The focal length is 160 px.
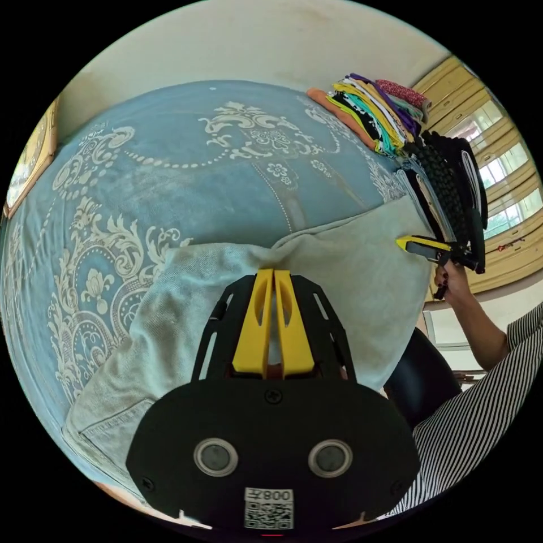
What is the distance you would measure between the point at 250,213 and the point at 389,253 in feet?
0.904

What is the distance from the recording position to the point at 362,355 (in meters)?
0.185

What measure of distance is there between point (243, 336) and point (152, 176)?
26.0cm

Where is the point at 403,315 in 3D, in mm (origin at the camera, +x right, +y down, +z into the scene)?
(246, 73, 236)

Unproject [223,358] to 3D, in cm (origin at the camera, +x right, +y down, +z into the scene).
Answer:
(-2.2, 3.7, 6.4)

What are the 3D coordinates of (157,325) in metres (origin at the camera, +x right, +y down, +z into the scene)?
(-0.113, 0.047, 0.126)

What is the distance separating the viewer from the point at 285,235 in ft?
0.699

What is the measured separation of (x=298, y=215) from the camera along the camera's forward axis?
0.750ft

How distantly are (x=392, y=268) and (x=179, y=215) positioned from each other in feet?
1.191

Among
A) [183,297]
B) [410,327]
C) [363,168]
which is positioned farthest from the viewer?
[363,168]

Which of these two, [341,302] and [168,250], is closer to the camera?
[168,250]

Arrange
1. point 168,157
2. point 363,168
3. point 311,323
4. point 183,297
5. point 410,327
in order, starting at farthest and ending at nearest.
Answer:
point 363,168, point 410,327, point 168,157, point 183,297, point 311,323

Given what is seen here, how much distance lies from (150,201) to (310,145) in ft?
1.169

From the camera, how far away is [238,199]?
7.97 inches

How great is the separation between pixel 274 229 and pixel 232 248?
7.8 centimetres

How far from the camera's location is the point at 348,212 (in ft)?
0.889

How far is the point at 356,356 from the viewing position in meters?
0.181

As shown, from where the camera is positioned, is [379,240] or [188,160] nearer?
[188,160]

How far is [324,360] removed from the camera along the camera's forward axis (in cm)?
6.3

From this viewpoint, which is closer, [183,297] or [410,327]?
[183,297]

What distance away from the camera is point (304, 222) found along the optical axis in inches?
9.00

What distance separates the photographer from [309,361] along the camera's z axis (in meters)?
0.063

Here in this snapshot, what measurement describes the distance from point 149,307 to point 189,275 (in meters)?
0.054
